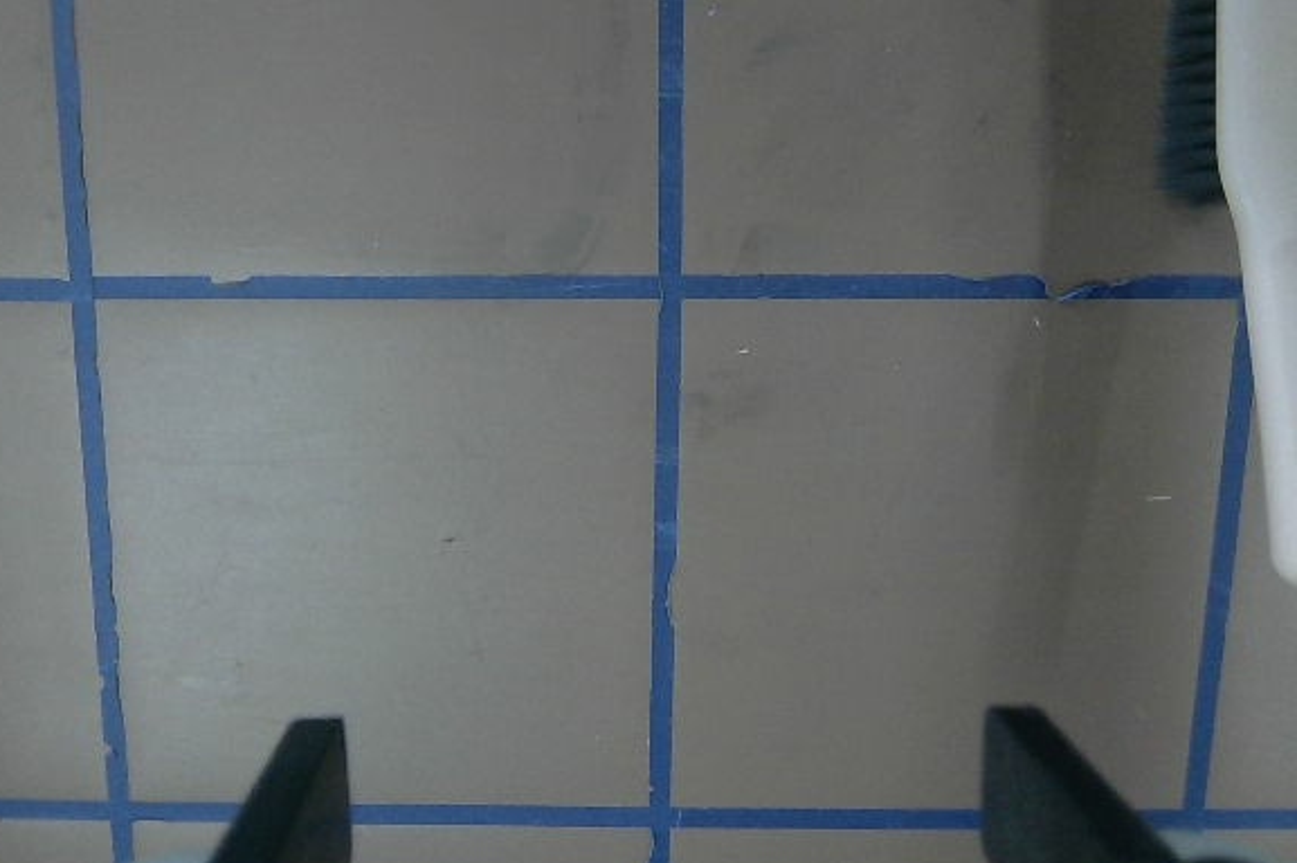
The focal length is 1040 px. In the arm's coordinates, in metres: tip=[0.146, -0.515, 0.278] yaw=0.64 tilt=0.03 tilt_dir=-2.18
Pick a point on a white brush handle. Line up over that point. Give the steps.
White brush handle: at (1239, 115)
Where the gripper would land: (630, 427)
Gap right in the image: about 0.216 m
Gap up in the image: about 0.119 m
Image right, in the arm's axes = (cos(yaw), sin(yaw)) = (cos(0.64), sin(0.64)) = (0.802, 0.597)
Image up, in the arm's axes = (-sin(yaw), cos(yaw)) = (-0.597, 0.802)
Move = gap right * image right + gap up * image up = 0.216 * (0.802, 0.597) + 0.119 * (-0.597, 0.802) = (0.102, 0.224) m
Goal = tip + move = (0.146, -0.515) + (0.102, 0.224) = (0.248, -0.291) m
Length of the move = sqrt(0.102^2 + 0.224^2) = 0.246 m
Lined up before the move (within 0.02 m)? 0.246 >= 0.02, so no
